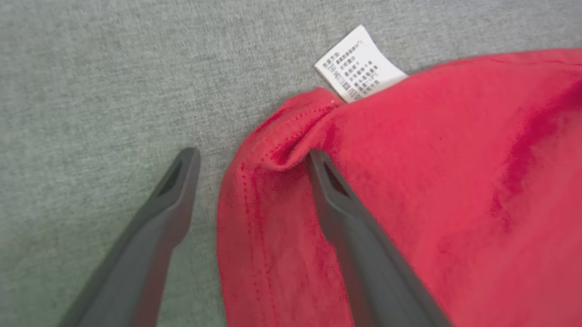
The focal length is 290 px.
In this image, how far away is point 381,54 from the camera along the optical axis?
11.4 cm

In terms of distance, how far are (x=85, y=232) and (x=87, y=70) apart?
0.054 meters

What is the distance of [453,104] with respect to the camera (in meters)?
0.123

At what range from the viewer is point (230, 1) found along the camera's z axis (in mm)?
99

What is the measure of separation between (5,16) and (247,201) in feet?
0.338

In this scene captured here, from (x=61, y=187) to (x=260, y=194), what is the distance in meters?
0.066

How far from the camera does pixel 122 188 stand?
0.091m

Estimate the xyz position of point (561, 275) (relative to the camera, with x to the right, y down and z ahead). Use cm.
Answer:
(12.1, 5.0, 13.9)

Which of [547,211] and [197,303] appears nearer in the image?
[197,303]

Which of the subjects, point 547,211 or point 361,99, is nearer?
point 361,99

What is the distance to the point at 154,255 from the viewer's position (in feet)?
0.219

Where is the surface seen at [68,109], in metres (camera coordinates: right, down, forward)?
(-0.073, -0.018, 0.086)

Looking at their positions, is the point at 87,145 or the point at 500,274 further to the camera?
the point at 500,274

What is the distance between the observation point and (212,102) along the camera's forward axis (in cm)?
9.8

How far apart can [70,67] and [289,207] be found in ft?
0.292

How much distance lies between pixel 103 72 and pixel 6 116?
0.034 m

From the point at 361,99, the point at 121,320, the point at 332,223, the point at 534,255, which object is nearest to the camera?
the point at 121,320

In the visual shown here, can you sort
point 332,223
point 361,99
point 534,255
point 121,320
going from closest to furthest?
1. point 121,320
2. point 332,223
3. point 361,99
4. point 534,255

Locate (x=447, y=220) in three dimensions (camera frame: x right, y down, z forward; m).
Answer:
(0.062, 0.022, 0.122)

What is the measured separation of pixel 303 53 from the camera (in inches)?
4.15

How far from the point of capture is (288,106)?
10.5 centimetres

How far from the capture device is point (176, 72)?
9.4cm
